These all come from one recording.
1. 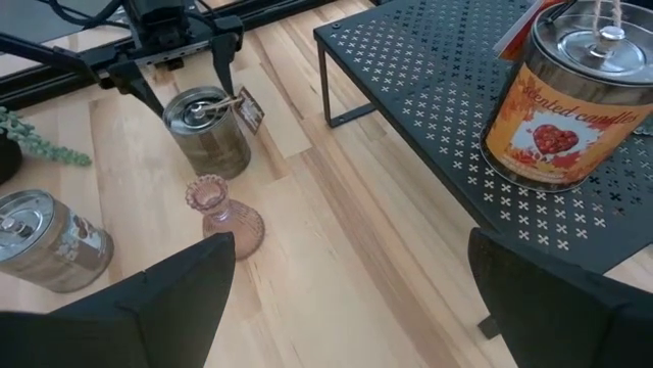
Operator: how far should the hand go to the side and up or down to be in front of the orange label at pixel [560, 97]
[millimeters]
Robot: 114 mm to the right, 38 mm up
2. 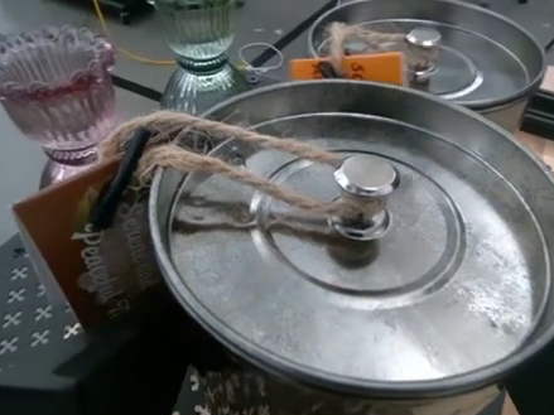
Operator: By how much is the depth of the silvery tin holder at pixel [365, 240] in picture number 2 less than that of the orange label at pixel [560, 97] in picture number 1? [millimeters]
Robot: 84 mm
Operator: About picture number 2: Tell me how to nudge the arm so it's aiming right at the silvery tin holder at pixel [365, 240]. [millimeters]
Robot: 3 mm to the right, 23 mm up
